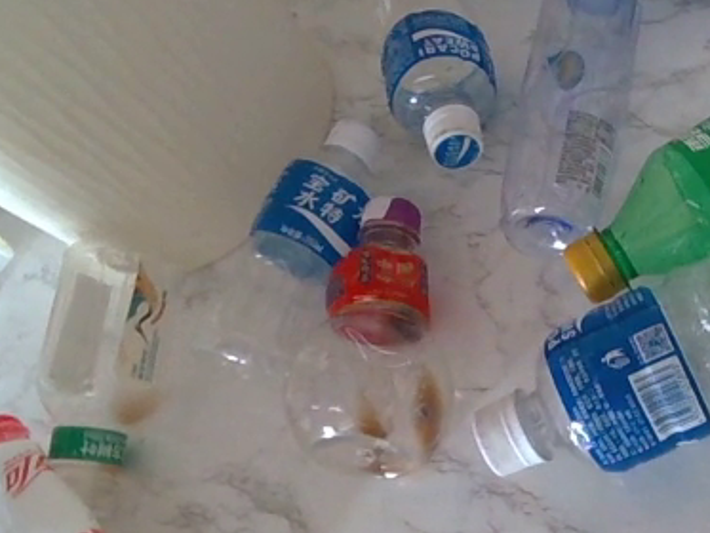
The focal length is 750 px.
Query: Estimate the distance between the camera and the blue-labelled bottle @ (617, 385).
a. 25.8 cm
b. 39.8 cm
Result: a
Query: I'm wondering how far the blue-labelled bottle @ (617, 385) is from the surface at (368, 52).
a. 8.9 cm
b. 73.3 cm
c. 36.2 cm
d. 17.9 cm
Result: c
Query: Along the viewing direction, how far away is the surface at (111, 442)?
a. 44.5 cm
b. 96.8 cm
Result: a
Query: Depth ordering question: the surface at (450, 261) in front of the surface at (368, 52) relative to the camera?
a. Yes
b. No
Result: a
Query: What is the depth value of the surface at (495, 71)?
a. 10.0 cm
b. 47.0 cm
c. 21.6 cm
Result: b
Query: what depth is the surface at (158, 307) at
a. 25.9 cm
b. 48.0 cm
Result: b
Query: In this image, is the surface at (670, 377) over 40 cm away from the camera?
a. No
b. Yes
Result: a
